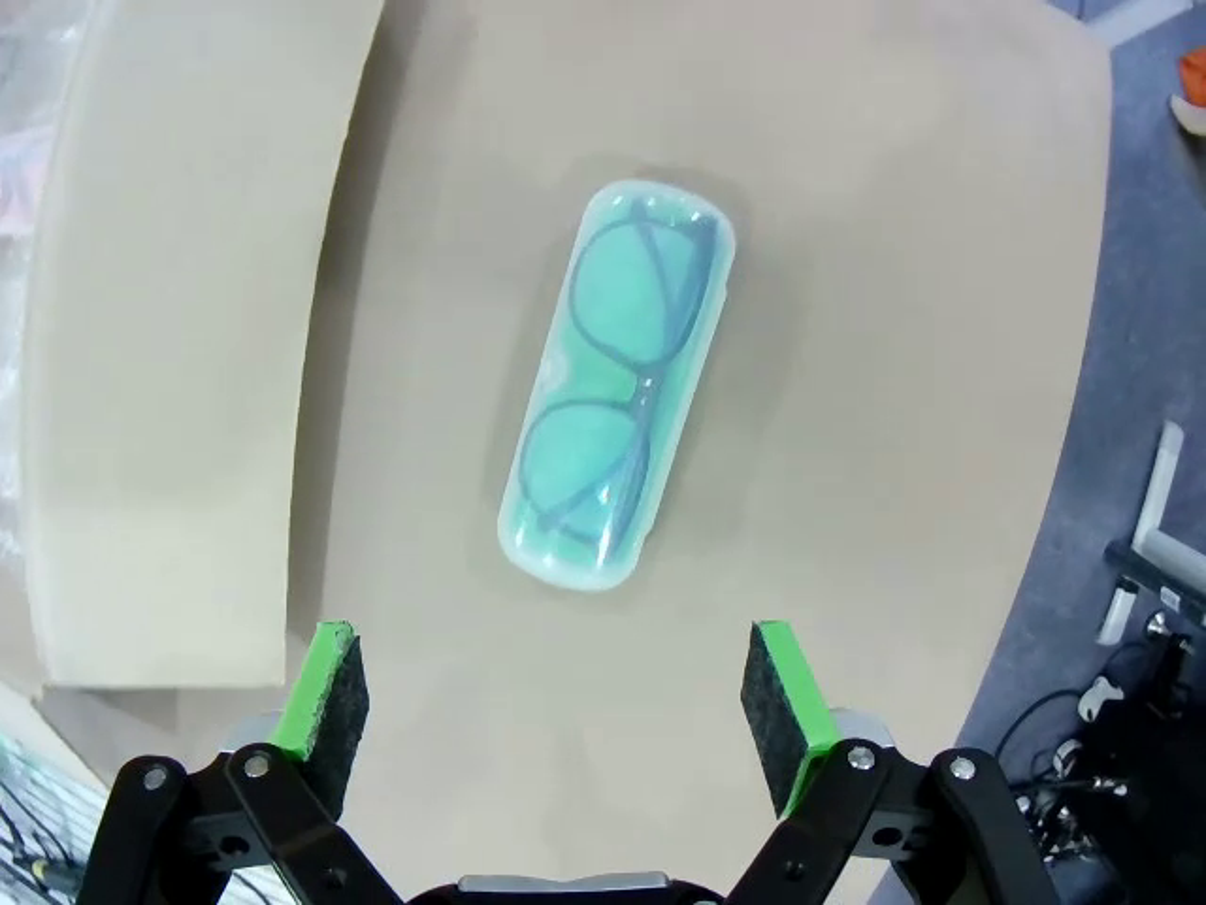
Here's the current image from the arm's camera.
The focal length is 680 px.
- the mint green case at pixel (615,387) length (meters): 0.164
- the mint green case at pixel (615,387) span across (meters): 0.060
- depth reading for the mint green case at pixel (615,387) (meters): 0.259
